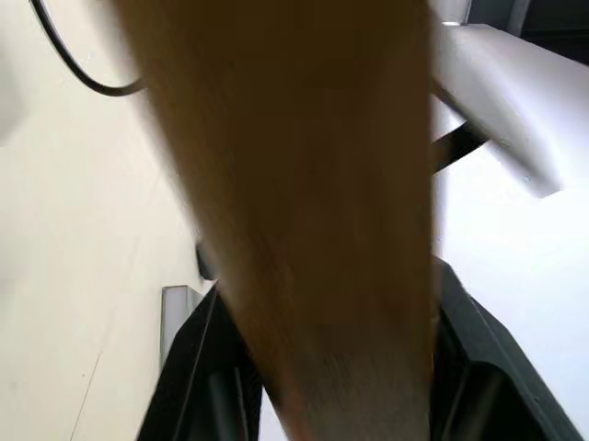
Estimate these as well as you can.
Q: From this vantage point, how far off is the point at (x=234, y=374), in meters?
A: 0.063 meters.
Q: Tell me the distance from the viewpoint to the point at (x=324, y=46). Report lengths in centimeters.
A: 5.3 centimeters.
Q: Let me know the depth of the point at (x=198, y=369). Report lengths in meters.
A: 0.065 meters.
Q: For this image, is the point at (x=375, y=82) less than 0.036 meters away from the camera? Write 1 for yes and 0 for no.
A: 0
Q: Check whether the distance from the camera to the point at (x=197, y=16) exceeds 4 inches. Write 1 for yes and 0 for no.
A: 0
